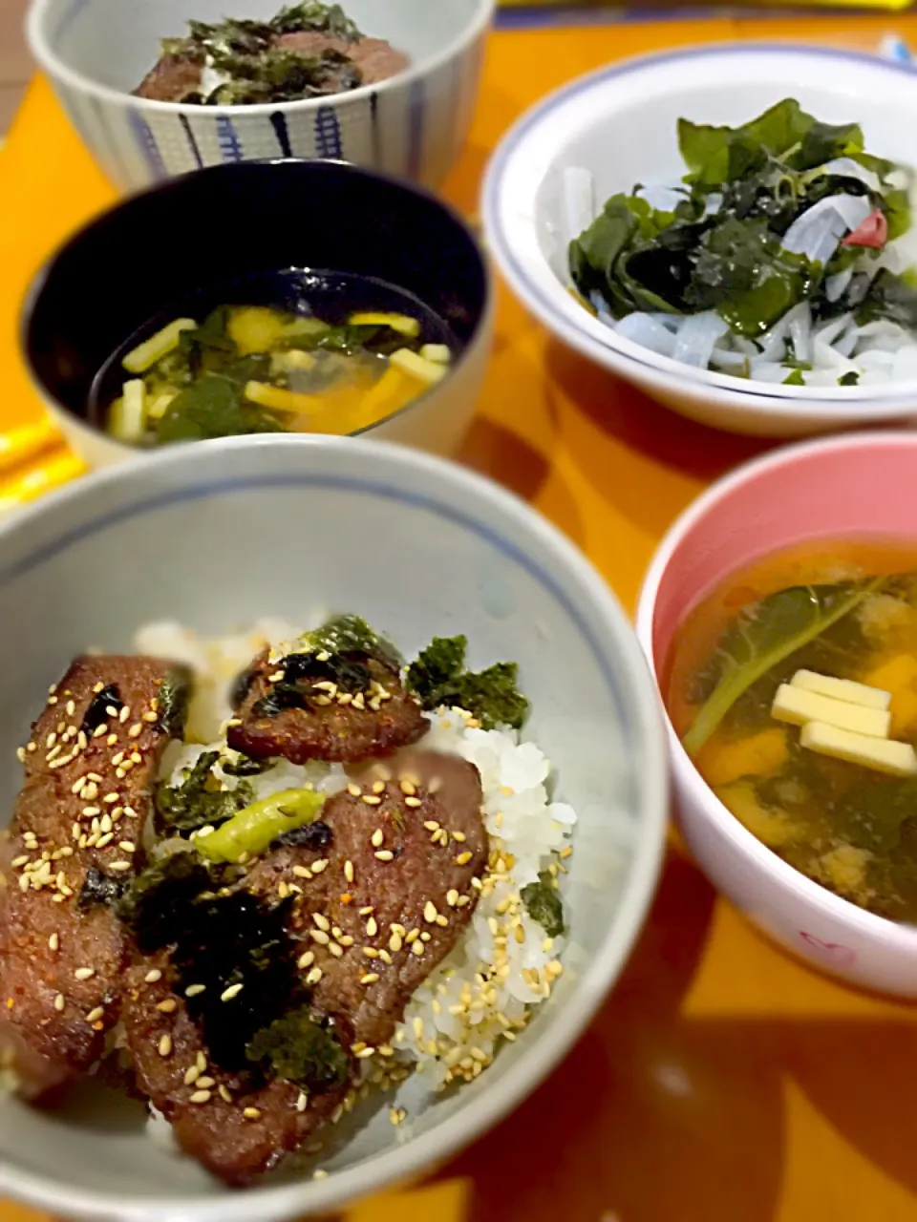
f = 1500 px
(1) how wide would u say the grilled meat with sesame at (x=336, y=952) is
Solution: Approximately 3.7 centimeters.
(2) Compute the real length of the bowl rim at (x=230, y=171).
Solution: Approximately 10.9 centimeters.
(3) Tell me the distance from the viewpoint to the thin yellow tofu stick at (x=828, y=712).
Solution: Approximately 31.7 centimeters.
(4) Guess how far the bowl rim at (x=230, y=171) is from the lens.
Solution: Approximately 36.1 centimeters.
(5) wondering how long the grilled meat with sesame at (x=336, y=952) is
Solution: Approximately 8.6 centimeters.
